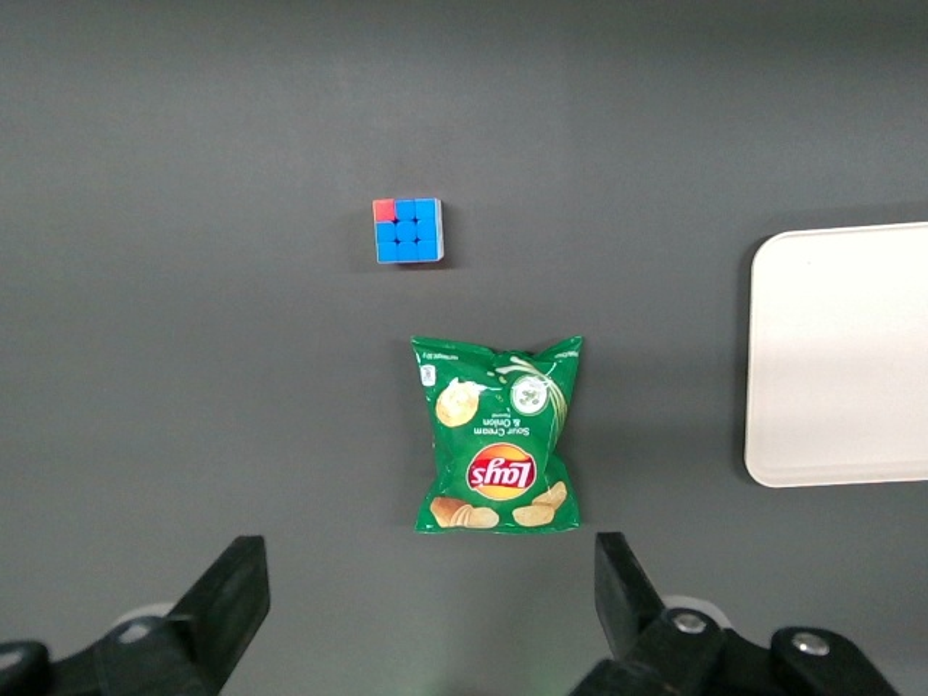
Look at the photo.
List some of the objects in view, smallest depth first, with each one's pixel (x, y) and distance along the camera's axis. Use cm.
1. rubik's cube: [406, 231]; 49.5 cm
2. green chip bag: [498, 419]; 53.1 cm
3. white tray: [837, 389]; 56.7 cm

